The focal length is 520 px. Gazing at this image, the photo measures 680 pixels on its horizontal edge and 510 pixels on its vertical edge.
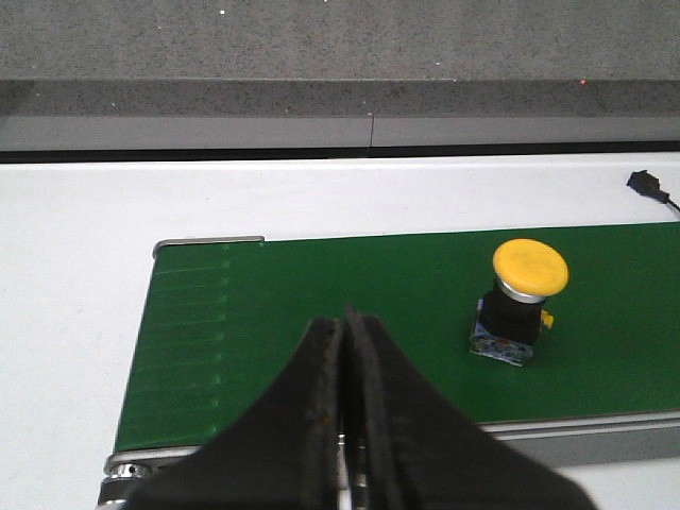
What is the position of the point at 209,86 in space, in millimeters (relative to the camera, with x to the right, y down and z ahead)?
(-124, -138, 497)

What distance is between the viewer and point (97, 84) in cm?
48.8

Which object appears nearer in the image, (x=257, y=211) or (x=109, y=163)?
(x=257, y=211)

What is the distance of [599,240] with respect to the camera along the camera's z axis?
39.7cm

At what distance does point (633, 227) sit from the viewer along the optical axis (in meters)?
0.41

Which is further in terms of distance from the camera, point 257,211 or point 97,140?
point 97,140

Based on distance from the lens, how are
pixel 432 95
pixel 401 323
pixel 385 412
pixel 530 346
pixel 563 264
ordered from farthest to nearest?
pixel 432 95 → pixel 401 323 → pixel 530 346 → pixel 563 264 → pixel 385 412

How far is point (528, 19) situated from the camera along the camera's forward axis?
0.61 meters

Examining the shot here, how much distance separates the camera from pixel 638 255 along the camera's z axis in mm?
387

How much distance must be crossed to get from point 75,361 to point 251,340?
15.1cm

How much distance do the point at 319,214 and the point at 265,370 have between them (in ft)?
0.73

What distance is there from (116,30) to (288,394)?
578mm

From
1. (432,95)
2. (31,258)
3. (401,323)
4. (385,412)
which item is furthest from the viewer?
(432,95)

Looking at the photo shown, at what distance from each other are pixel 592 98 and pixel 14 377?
566 mm

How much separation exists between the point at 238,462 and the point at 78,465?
33.2 centimetres

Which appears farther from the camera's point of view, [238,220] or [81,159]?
[81,159]

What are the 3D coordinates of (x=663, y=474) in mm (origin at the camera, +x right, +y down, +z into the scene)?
(211, 159, 342)

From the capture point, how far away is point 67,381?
371 millimetres

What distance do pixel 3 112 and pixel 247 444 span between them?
0.56 m

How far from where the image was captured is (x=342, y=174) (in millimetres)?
552

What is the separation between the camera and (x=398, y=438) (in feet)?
0.23

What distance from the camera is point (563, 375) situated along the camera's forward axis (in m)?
0.31

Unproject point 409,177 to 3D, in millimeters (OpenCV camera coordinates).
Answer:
(73, -57, 551)
